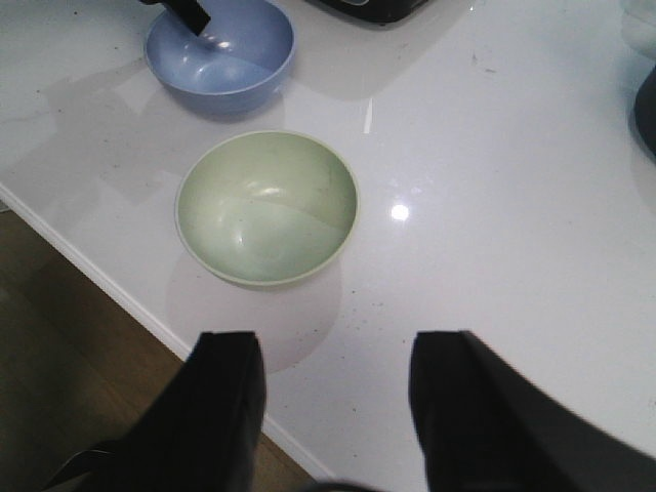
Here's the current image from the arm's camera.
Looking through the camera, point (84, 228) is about 42.0 centimetres away.
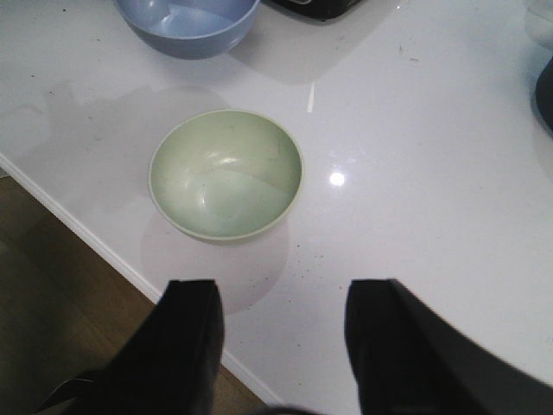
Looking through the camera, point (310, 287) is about 37.6 centimetres away.
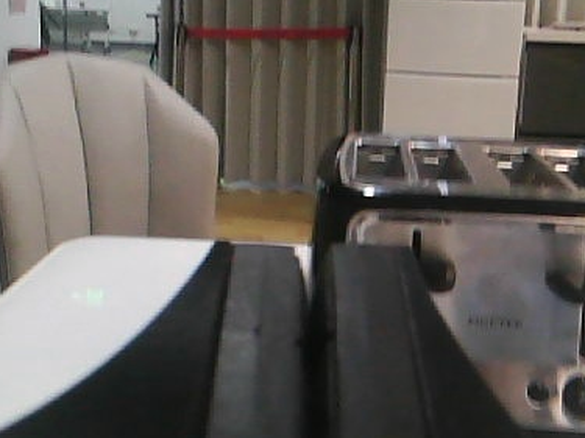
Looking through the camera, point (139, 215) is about 175.5 centimetres away.
